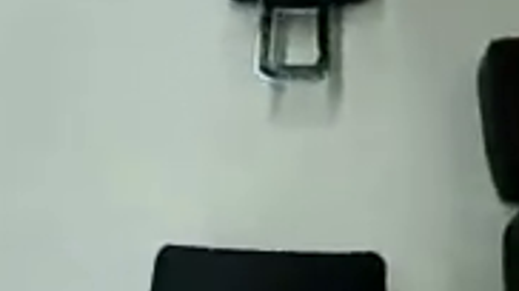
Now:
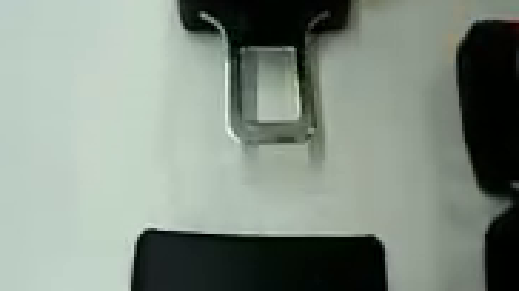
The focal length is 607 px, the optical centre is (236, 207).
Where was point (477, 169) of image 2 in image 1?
[495, 177]
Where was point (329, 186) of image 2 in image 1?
[346, 190]
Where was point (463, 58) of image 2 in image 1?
[483, 74]
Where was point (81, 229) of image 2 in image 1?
[108, 230]
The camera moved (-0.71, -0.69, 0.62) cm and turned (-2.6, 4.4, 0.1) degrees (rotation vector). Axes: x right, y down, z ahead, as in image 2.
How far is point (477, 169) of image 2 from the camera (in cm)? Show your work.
Same point in image 1: (495, 177)
Lens distortion: too large to triangulate
Depth ~ 15.2 cm
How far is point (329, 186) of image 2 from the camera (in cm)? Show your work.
Same point in image 1: (346, 190)
Lens distortion: small
With the camera's turn undone = (346, 190) rotated by (2.6, -4.4, -0.1) degrees = (299, 163)
Parallax in x = 299 - 329 = -30 px
Pixels from centre = 299 - 236 = 63 px
Depth = (focal length * move right - pixels from centre * move ahead) / parallax = (607 * (-0.71) - 63 * 0.62) / (-30) = (-430.97 - 39.06) / (-30) = -470.03 / (-30) = 15.7 cm
